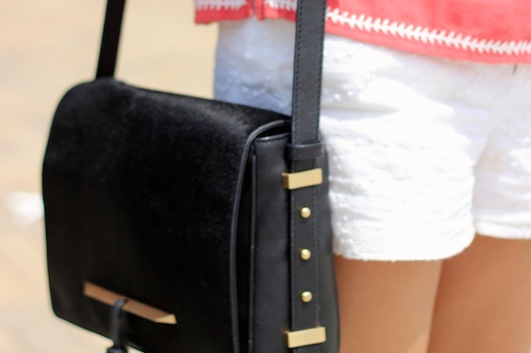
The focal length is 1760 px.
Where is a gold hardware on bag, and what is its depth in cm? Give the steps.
Location: (128, 304)
Opposite edges: (83, 287), (176, 322)
Span in pixels = sqrt((176 - 83)^2 + (322 - 287)^2) = 99 px
Physical span ≈ 7.0 cm
Depth = focal length * physical span / span in pixels = 1760 * 7.0 / 99 = 124.4 cm
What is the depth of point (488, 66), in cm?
120.5
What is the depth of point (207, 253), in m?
1.184
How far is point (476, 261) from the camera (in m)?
1.315
